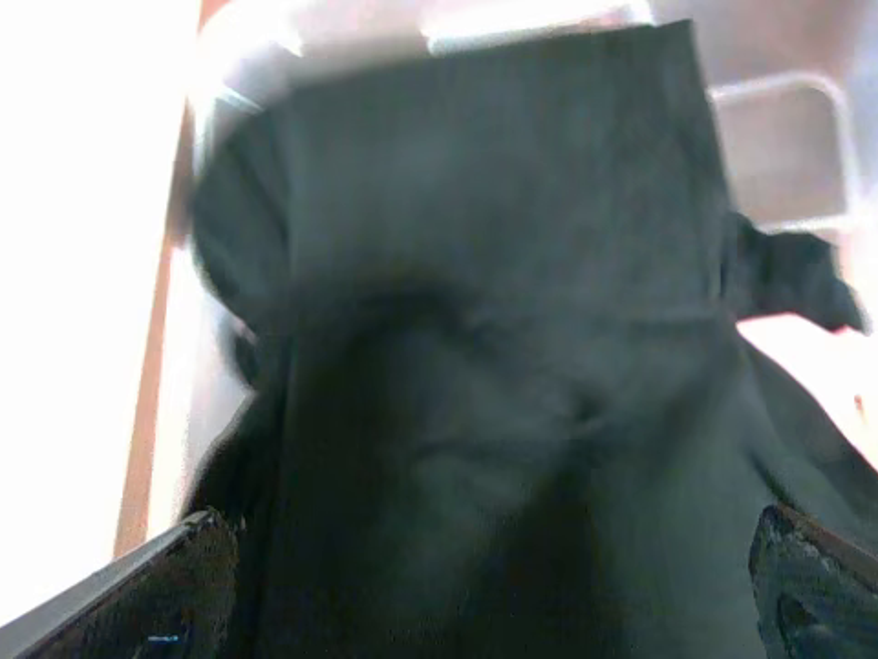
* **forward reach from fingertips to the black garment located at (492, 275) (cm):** 14.6
